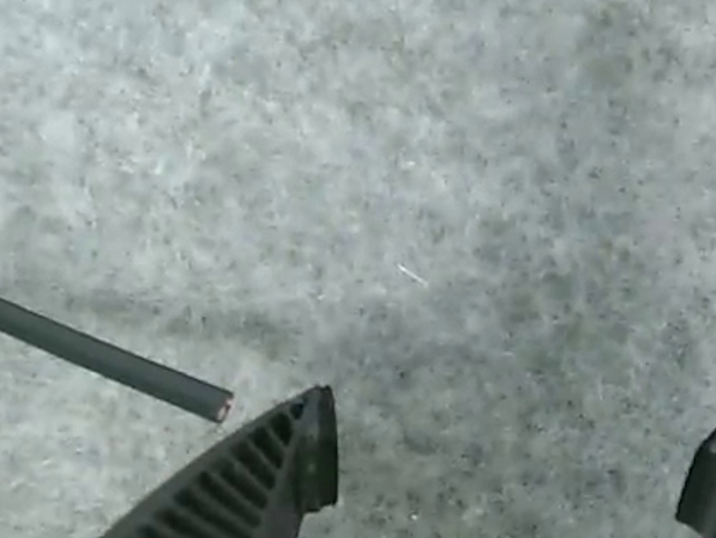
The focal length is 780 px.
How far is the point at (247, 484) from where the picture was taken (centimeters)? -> 10.5
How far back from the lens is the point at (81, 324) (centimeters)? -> 15.3
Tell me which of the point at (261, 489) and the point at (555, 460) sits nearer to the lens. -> point at (261, 489)
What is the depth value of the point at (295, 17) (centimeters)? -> 16.8
